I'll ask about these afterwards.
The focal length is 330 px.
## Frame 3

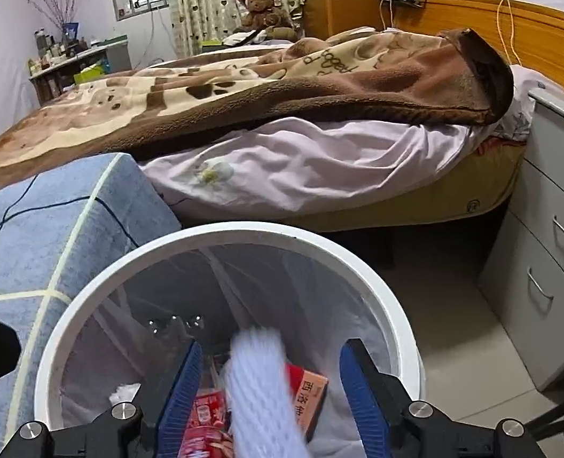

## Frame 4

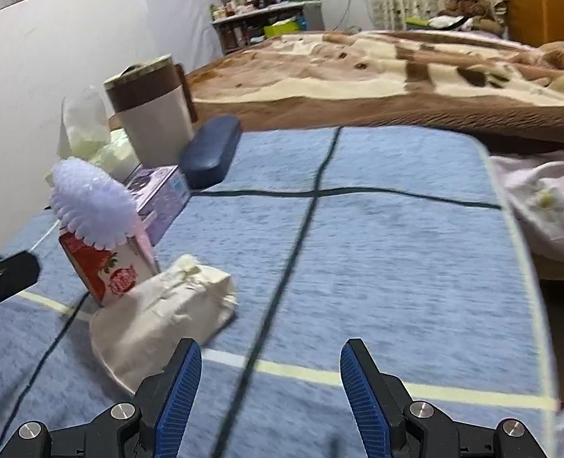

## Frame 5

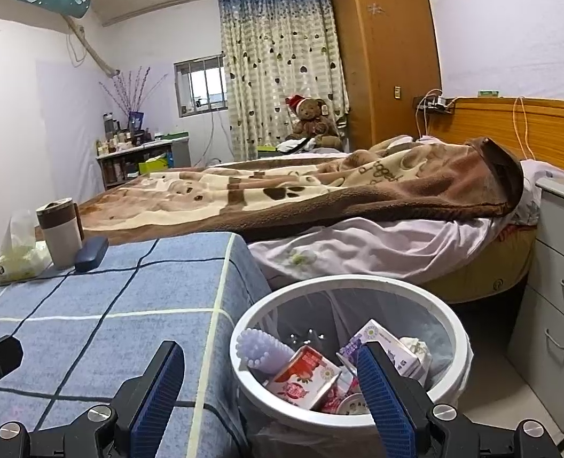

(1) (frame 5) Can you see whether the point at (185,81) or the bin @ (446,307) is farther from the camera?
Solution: The point at (185,81).
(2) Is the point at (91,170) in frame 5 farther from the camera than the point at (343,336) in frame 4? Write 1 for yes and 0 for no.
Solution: 1
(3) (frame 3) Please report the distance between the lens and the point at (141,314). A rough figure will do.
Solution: Approx. 25cm.
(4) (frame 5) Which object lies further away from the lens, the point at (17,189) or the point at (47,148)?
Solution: The point at (47,148).
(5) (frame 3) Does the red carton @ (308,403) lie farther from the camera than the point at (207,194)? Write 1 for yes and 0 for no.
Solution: 0
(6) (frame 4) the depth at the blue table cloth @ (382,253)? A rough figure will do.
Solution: Approx. 20cm.
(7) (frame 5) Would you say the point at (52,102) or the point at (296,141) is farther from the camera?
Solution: The point at (296,141).
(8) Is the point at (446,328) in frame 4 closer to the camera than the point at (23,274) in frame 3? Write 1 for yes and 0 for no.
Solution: 1
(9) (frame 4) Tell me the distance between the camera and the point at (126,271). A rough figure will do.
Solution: Approx. 20cm.
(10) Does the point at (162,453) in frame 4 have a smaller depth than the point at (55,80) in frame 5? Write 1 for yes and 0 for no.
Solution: 1
